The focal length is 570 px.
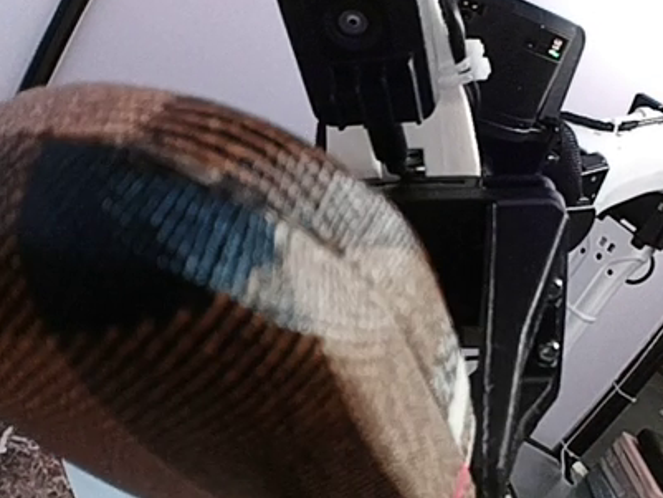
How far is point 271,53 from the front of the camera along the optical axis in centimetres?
74.1

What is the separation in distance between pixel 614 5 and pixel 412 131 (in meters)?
0.643

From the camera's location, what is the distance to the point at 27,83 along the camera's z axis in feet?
2.522

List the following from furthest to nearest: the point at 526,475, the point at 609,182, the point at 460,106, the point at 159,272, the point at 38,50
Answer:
the point at 38,50, the point at 526,475, the point at 609,182, the point at 460,106, the point at 159,272

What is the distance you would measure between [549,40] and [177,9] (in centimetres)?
67.3

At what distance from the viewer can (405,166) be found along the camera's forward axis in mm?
180

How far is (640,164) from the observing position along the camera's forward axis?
1.127ft

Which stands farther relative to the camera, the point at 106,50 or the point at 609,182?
the point at 106,50

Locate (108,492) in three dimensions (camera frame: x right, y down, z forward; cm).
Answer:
(-15.6, 16.4, 34.6)

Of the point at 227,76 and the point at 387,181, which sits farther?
the point at 227,76

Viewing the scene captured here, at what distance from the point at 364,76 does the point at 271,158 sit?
0.112 meters

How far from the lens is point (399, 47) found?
0.136 meters

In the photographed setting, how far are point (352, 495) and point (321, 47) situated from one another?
11.8 centimetres

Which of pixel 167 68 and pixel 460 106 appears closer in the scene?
pixel 460 106

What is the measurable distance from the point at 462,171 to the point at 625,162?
208 millimetres

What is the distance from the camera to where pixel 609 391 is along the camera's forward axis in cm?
78.0

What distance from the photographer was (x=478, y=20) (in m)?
0.207

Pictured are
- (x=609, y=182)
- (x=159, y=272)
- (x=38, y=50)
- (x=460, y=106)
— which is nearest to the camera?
(x=159, y=272)

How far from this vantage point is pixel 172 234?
35 millimetres

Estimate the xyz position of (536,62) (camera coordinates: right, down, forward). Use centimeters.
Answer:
(8.1, -7.6, 21.0)

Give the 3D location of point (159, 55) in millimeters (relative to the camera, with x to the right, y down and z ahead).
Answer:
(-250, -278, 764)

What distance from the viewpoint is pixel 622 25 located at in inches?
25.44
